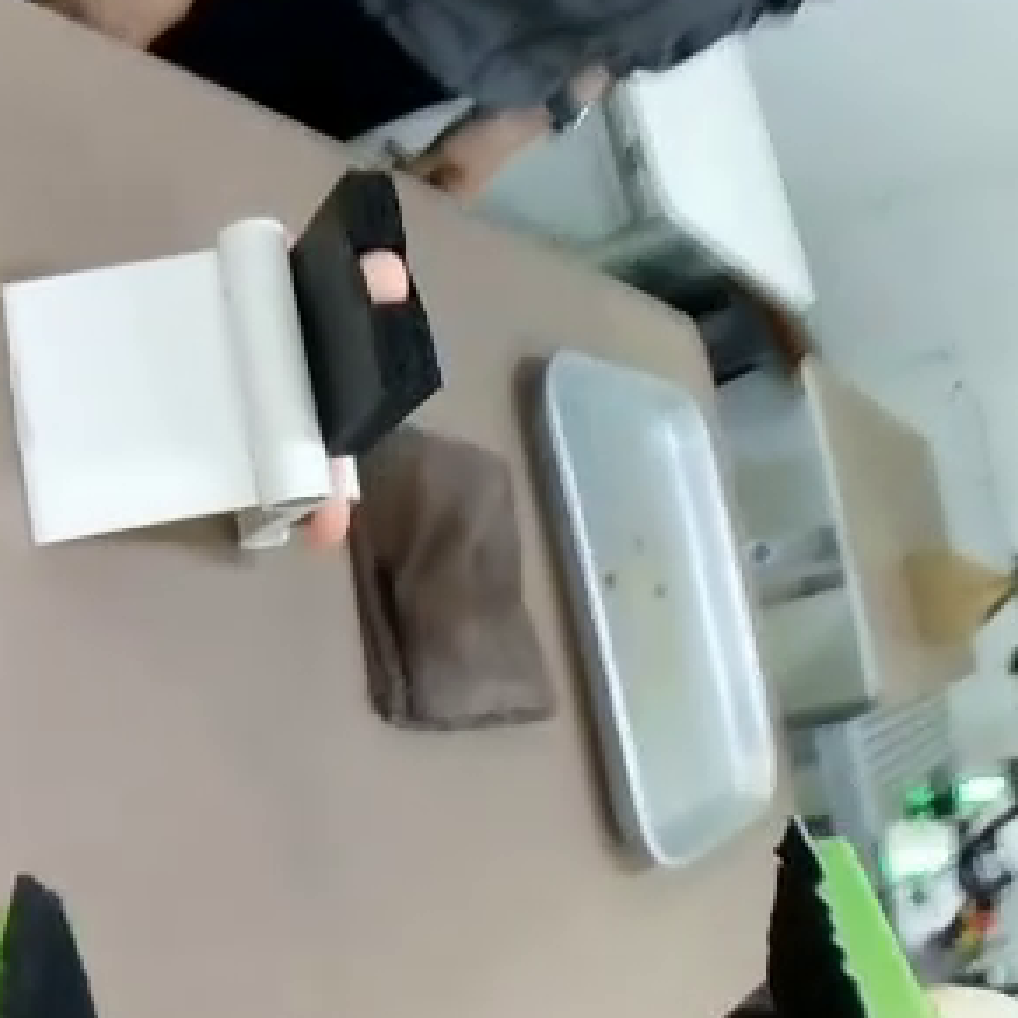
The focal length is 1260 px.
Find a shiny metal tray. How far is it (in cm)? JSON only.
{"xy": [631, 470], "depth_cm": 98.0}
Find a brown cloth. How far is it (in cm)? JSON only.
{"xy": [453, 655], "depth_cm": 65.9}
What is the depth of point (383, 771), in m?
0.609
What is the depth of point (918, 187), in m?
4.129
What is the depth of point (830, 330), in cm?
431.8
